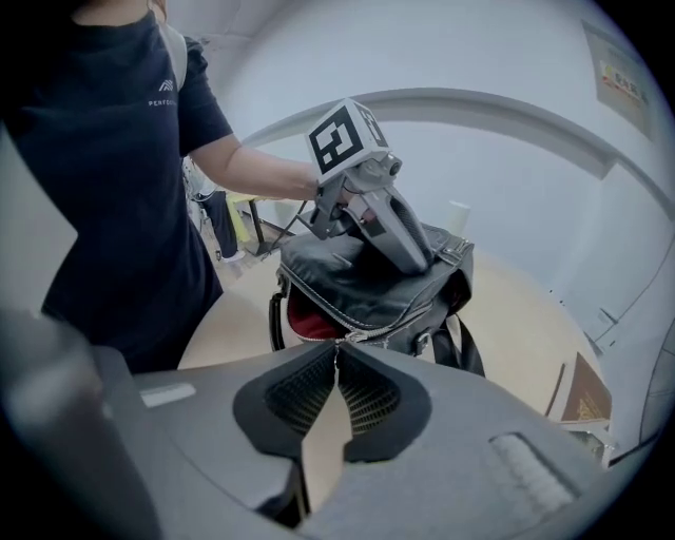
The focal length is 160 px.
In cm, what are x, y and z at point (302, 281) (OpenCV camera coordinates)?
(-4.1, 1.8, 17.5)

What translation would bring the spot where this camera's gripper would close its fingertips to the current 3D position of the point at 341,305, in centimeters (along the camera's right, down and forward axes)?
(0.9, -1.6, 3.9)

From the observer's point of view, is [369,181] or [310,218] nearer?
[369,181]

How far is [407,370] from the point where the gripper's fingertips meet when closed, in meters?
0.057

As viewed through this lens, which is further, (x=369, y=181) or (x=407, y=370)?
(x=369, y=181)

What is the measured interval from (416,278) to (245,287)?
0.338 meters

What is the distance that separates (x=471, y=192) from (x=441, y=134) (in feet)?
1.247

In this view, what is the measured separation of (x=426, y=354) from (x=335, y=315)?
0.172 metres

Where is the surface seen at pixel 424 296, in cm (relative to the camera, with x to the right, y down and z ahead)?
(8.4, 3.1, 14.4)

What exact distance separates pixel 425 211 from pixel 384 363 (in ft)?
3.631

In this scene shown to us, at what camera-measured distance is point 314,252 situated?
0.211 m

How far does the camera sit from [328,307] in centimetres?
14.7

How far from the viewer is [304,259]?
0.198 metres

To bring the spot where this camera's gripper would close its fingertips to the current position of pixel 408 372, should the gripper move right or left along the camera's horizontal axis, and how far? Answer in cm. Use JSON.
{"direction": "right", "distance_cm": 4.0}

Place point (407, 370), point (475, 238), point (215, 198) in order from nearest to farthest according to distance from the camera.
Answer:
point (407, 370)
point (475, 238)
point (215, 198)

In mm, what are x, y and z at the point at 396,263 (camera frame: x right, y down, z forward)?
(60, -2, 163)

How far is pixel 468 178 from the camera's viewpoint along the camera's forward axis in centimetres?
69.2

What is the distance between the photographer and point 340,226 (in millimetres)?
197

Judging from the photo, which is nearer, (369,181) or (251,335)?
(369,181)

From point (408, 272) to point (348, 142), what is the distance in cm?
13.8

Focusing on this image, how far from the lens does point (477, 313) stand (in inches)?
10.07

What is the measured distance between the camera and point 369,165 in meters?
0.144

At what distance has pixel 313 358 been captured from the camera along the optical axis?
0.276ft

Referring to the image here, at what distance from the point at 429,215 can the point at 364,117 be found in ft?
3.349

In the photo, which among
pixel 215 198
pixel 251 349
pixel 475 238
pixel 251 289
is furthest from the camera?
pixel 215 198

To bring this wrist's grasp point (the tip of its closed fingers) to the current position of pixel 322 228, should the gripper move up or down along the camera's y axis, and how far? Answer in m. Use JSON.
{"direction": "up", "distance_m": 0.101}

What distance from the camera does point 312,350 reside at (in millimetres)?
92
